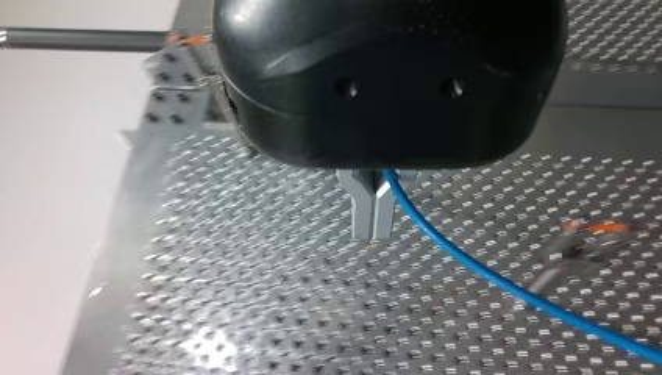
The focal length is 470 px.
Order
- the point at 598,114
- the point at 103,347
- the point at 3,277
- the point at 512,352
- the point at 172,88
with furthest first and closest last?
the point at 172,88 > the point at 598,114 > the point at 3,277 > the point at 103,347 > the point at 512,352

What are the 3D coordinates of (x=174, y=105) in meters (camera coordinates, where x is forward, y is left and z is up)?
(0.554, 0.187, 0.108)

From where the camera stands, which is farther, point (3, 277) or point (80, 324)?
point (3, 277)

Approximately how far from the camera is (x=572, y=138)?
19.58 inches

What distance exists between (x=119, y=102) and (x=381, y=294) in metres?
0.400

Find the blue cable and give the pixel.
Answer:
(467, 263)

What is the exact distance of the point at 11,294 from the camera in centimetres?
46.6

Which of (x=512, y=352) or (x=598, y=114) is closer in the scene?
(x=512, y=352)

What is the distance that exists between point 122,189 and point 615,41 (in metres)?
0.580

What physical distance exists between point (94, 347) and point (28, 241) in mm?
145

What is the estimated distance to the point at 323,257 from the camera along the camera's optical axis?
0.456 m

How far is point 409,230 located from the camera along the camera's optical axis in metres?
0.462

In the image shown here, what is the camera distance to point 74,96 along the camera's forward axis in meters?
0.591

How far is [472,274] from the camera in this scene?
439mm

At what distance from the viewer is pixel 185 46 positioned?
0.588 meters

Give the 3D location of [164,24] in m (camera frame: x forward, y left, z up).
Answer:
(0.659, 0.235, 0.240)

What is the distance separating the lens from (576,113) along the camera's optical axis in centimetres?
51.2

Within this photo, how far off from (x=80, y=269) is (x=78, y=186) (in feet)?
0.320
